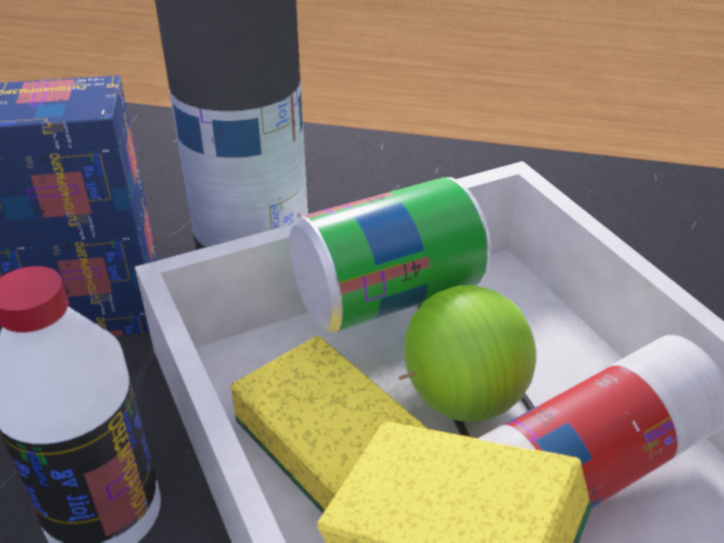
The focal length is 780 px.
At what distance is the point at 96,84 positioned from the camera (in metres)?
0.491

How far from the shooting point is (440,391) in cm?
44.8

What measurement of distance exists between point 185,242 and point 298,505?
277mm

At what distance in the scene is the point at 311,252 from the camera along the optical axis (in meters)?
0.459

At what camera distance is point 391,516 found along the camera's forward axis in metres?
0.349

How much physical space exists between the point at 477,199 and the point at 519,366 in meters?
0.179

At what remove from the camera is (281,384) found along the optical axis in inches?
18.60

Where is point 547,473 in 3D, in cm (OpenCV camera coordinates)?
(8.2, 8.9, 34.1)

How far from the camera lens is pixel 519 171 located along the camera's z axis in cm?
59.2

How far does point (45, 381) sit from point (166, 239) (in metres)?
0.311

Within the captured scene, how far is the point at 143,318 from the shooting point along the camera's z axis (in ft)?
1.808

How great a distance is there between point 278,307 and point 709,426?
29.0cm

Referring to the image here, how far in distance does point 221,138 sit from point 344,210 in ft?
0.333

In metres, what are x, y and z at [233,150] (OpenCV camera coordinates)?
(-0.084, -0.079, 0.512)

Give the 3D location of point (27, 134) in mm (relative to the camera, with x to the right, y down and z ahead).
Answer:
(-193, -79, 453)

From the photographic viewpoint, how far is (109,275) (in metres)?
0.524

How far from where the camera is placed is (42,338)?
34.6 cm

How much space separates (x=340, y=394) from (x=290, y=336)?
100mm
